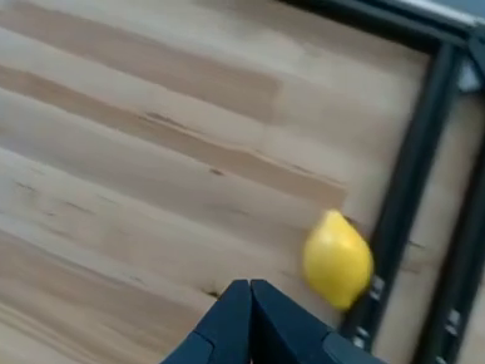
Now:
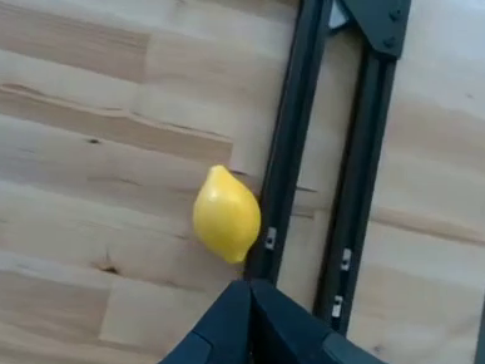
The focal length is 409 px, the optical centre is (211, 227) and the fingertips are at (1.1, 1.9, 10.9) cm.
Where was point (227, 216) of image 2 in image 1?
[336, 260]
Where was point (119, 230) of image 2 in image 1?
[228, 258]
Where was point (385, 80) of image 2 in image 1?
out of view
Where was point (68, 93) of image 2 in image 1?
[200, 126]
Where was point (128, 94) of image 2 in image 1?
[254, 133]
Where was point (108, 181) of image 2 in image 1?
[224, 210]
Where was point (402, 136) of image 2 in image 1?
out of view
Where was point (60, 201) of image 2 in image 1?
[179, 223]
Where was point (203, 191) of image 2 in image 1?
[315, 232]
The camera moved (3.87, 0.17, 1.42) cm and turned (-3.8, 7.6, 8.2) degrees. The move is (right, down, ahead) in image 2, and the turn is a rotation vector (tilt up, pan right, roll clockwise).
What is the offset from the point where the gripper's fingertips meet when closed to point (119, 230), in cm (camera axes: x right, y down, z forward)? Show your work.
Match in image 1: (228, 258)
Lens distortion: small
With the camera's turn undone = (228, 258) rotated by (3.8, -7.6, -8.2) degrees = (176, 232)
Disparity in x = 176 - 119 = 57 px
Pixels from centre = 176 - 211 = -35 px
Depth = (focal length * move right - pixels from centre * move ahead) / disparity = (409 * 3.87 - (-35) * 1.42) / 57 = (1582.83 - (-49.7)) / 57 = 1632.53 / 57 = 28.6 cm
Right of the camera = (x - centre x) * depth / focal length = (119 - 211) * 28.6 / 409 = -6.4 cm
Down from the camera = (y - centre y) * depth / focal length = (230 - 227) * 28.6 / 409 = 0.2 cm
Offset = (right, down, depth) - fingertips = (-6.4, 0.2, 28.6) - (1.1, 1.9, 10.9) = (-7.5, -1.7, 17.7) cm
Between the fingers? no
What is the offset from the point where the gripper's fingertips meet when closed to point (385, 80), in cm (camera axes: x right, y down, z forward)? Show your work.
Match in image 1: out of view, so can't triangulate
Estimated depth ~ 30.0 cm
Right of the camera ~ 12.9 cm
Down from the camera ~ -10.9 cm
Offset = (right, down, depth) - fingertips = (12.9, -10.9, 30.0) - (1.1, 1.9, 10.9) = (11.8, -12.8, 19.1) cm
Between the fingers? no
